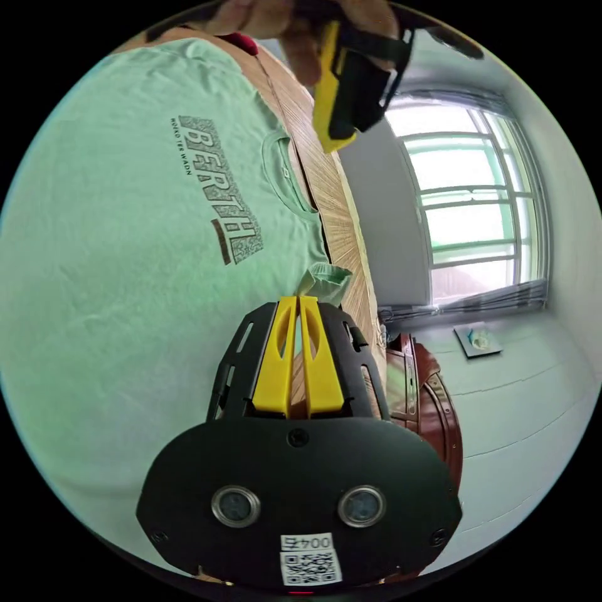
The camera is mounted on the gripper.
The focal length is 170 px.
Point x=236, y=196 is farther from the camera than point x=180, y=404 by 0.072 m.
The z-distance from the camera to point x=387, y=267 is 1.927 m.
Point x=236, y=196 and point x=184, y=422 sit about 0.246 m from each other.
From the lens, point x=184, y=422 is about 0.109 m away.
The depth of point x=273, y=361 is 0.076 m.
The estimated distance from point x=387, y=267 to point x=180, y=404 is 2.210 m.
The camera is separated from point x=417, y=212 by 1.537 m.
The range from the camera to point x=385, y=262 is 1.914 m.
